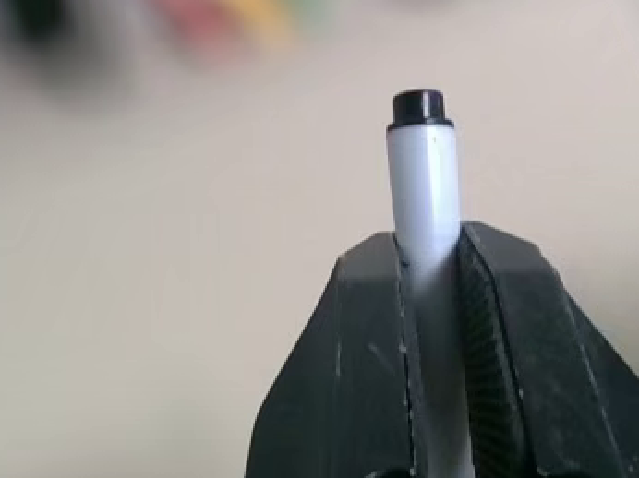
what is distance of pixel (429, 253) to the camera
Say it as you would aloud.
Ninety-two millimetres
Between pixel (246, 6) and pixel (281, 460), how far is it? Say it as you would aloud.
Five hundred nineteen millimetres
Can you see a white marker? Reply YES or NO.
YES
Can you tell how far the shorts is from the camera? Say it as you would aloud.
Not in this picture
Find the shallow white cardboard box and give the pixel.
No shallow white cardboard box in this image
